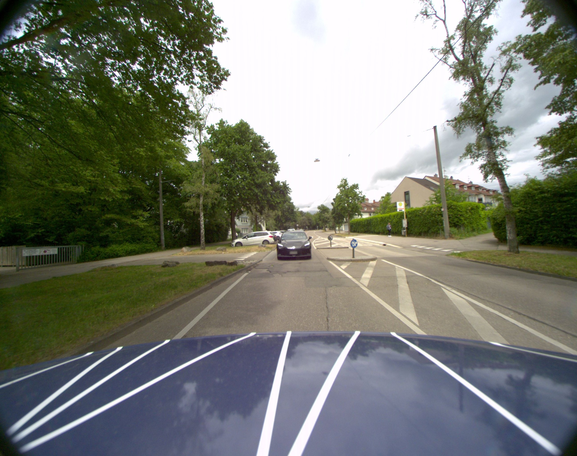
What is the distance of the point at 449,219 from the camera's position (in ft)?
55.0

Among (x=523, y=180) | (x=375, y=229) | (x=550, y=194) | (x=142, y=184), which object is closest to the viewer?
(x=550, y=194)

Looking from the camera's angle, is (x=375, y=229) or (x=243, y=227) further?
(x=243, y=227)

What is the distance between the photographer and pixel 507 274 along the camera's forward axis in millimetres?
7030

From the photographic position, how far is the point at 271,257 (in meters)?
12.4

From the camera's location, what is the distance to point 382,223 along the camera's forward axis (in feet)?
95.3

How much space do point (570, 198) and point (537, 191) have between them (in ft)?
3.94

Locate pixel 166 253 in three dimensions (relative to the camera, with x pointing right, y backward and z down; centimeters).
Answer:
(-1089, -1798, 208)

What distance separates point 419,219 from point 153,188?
29.6m

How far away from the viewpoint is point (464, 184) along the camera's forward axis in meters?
53.4

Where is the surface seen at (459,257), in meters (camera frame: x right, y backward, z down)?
(9.01, -10.76, 1.45)

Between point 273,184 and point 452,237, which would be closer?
point 452,237

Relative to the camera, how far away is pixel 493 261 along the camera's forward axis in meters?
8.45

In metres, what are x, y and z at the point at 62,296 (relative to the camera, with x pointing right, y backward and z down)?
(-6.45, -5.76, 1.88)

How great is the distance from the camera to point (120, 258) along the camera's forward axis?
15.4 meters

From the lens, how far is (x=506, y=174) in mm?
8330

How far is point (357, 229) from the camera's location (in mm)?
43056

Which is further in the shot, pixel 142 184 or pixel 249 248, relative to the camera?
pixel 142 184

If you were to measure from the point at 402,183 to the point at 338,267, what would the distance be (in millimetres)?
45932

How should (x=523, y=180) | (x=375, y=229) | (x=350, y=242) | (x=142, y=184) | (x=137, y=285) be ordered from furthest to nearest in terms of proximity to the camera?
1. (x=375, y=229)
2. (x=350, y=242)
3. (x=142, y=184)
4. (x=523, y=180)
5. (x=137, y=285)

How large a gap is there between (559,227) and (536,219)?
32.8 inches

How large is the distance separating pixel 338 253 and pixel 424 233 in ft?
33.8

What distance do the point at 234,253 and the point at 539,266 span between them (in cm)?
1535
